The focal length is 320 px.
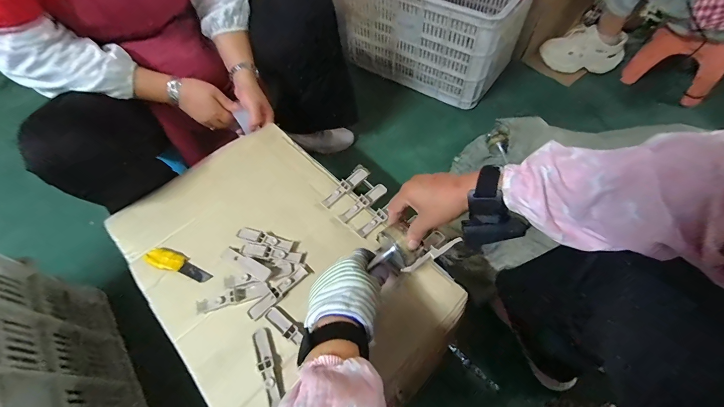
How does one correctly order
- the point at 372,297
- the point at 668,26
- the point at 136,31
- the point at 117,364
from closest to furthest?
the point at 372,297 → the point at 136,31 → the point at 117,364 → the point at 668,26

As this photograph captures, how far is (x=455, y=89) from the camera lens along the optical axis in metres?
1.025

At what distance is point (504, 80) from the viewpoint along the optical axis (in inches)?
44.28

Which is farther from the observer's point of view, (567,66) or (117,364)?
(567,66)

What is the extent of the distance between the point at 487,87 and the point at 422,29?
28.5cm

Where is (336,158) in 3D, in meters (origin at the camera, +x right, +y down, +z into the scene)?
(-0.075, -0.132, 0.934)

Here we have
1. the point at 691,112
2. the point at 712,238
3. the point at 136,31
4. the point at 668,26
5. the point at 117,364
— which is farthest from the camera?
the point at 691,112

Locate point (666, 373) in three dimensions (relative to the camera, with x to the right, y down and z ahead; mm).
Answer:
(487, 271, 504)

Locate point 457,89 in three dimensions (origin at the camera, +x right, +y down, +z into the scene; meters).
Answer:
(0.308, -0.366, 1.020)

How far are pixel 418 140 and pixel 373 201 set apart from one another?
1.727ft

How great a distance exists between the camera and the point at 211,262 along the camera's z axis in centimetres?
49.2

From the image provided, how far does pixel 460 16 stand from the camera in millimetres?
833

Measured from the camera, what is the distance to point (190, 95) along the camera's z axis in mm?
614

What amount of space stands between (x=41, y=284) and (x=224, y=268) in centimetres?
42.5

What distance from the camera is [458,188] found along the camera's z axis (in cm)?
36.2

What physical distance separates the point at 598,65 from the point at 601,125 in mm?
208

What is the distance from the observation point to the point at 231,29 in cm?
63.8

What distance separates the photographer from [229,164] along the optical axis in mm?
598

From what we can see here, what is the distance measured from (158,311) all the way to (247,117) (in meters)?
0.401

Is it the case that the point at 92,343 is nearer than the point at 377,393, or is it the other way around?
the point at 377,393

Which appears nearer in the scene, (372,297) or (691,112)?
(372,297)

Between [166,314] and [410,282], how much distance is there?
353 millimetres

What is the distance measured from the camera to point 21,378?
456 mm
